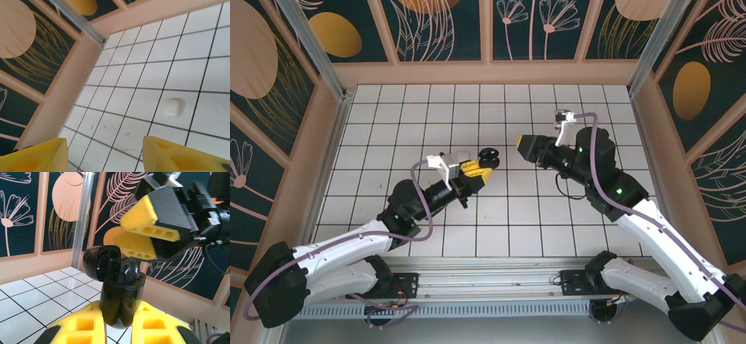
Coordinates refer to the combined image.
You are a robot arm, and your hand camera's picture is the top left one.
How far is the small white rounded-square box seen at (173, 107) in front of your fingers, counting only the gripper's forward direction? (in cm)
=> 31
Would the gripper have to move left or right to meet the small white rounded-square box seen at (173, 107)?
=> right
